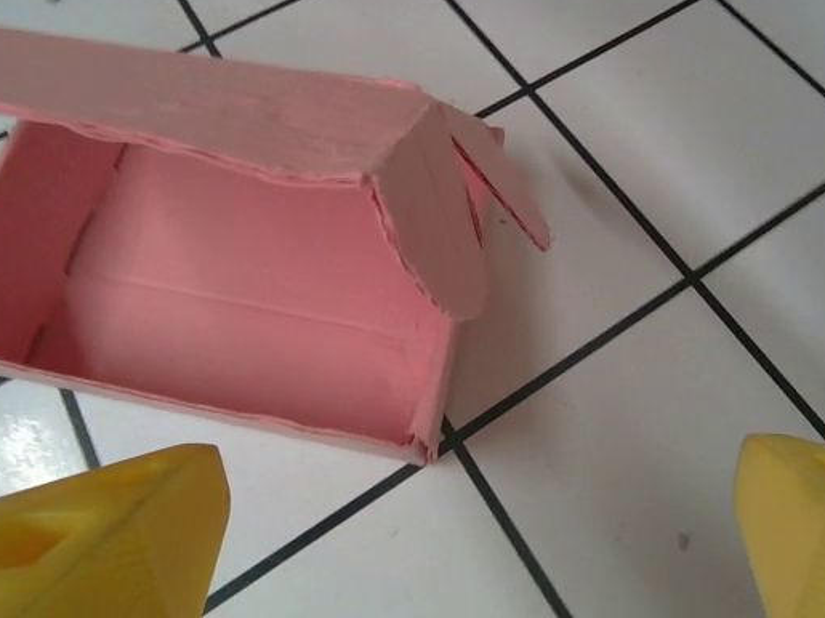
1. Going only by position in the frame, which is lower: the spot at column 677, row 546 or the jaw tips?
the spot at column 677, row 546
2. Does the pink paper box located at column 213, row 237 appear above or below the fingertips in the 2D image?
above
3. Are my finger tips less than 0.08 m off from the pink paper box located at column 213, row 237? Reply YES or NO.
NO
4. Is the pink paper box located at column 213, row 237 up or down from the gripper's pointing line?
down
